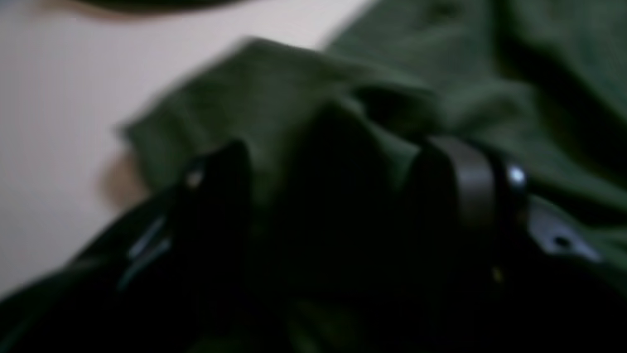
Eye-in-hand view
Prompt: is the point at (x=56, y=41) closer than 10 cm to the camera
Return a boolean.
Response: false

Prompt: is the point at (x=394, y=26) closer than 10 cm to the camera
Return a boolean.
Response: false

Prompt: is the point at (x=108, y=191) closer than 7.4 cm to the camera
Return a boolean.
Response: false

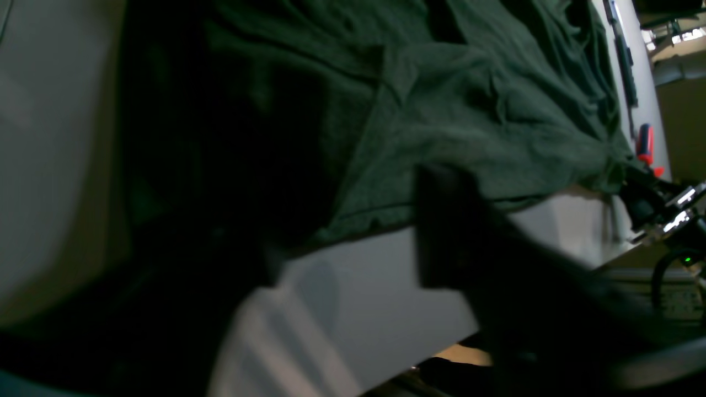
Prompt: is the point at (x=115, y=38) closer than 5.6 cm to the camera
Return a boolean.
Response: false

Prompt: is the point at (x=324, y=73) closer than 5.9 cm to the camera
Return a boolean.
Response: false

Prompt: is the point at (x=514, y=21) closer than 59 cm to the camera
Return a boolean.
Response: true

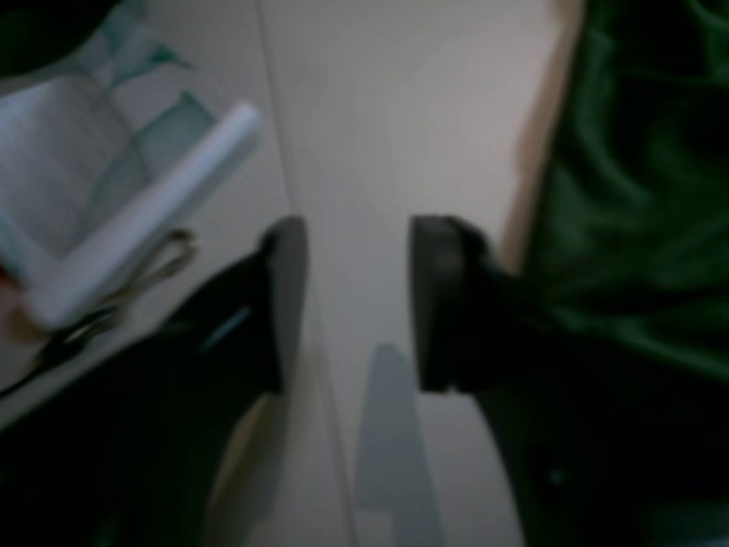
Prompt: is the point at (x=522, y=259) closer than 7.7 cm to the camera
Return a boolean.
Response: false

Prompt: is the point at (x=220, y=82) closer than 40 cm to the camera
Return a boolean.
Response: true

Prompt: is the point at (x=716, y=305) closer than 20 cm to the camera
Return a boolean.
Response: true

